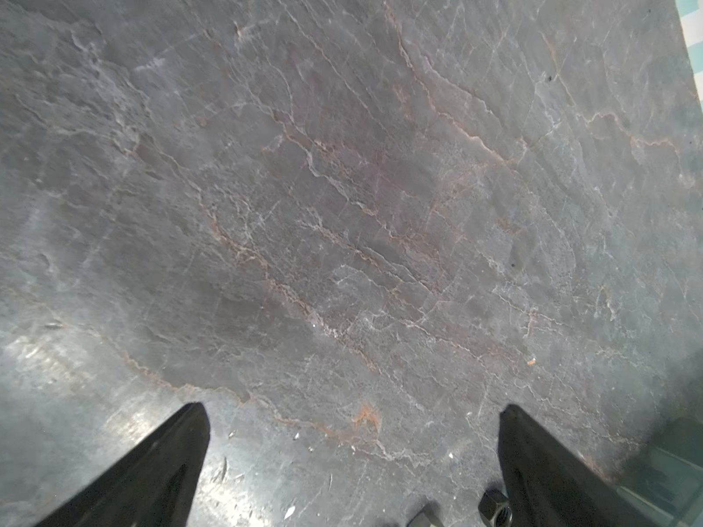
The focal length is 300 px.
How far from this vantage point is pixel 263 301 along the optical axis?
0.14 m

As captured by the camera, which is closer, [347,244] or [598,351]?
[347,244]

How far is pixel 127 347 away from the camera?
122 millimetres

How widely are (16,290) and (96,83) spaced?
0.258 ft

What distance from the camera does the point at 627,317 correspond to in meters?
0.28

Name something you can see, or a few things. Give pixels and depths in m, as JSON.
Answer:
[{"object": "black nut", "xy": [495, 506], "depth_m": 0.207}]

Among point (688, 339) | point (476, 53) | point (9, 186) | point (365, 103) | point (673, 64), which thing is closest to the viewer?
point (9, 186)

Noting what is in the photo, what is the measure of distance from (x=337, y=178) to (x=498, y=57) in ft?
0.46

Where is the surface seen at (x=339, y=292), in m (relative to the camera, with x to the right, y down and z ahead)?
(-0.007, 0.014, 0.159)

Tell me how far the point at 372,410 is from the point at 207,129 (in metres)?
0.16

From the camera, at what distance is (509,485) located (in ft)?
0.30

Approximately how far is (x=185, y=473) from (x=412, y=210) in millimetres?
149

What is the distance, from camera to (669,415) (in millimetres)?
326

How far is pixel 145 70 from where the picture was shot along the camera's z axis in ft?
0.38

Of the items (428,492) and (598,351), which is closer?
(428,492)

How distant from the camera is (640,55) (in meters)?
0.26

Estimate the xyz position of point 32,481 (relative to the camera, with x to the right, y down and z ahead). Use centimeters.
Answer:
(-12.1, 7.7, 11.2)

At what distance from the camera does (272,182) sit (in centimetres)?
14.1
